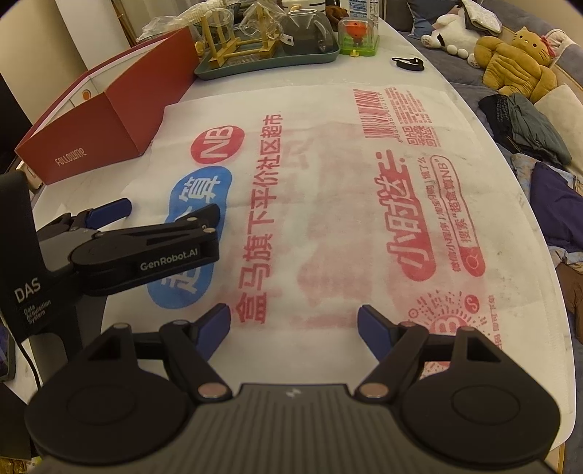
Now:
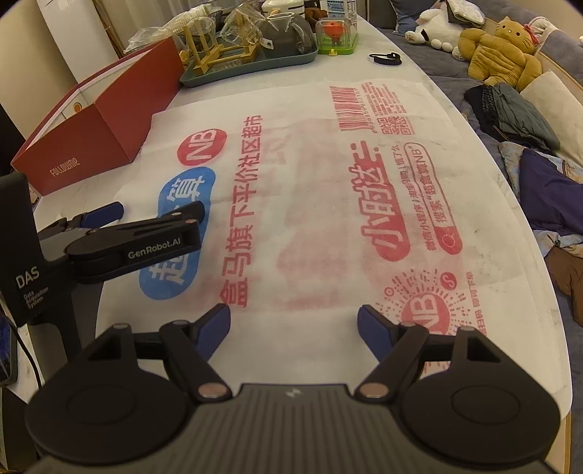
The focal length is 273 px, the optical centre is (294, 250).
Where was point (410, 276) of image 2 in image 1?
[435, 297]
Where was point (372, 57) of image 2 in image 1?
[394, 60]
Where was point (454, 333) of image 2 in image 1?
hidden
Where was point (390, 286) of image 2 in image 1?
[415, 307]
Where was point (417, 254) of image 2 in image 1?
[443, 275]
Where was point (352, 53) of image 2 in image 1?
[374, 55]
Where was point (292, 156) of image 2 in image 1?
[315, 161]
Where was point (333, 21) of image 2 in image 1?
[356, 21]
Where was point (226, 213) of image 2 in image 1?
[244, 218]
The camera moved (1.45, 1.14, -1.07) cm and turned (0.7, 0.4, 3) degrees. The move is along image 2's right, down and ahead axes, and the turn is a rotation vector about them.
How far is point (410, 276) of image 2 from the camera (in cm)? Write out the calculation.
In image 1: (435, 297)
Lens distortion: too large to triangulate
Estimated depth ~ 17.2 cm
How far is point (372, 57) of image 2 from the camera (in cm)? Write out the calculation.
In image 1: (394, 60)
Lens distortion: too large to triangulate
Estimated depth ~ 35.2 cm
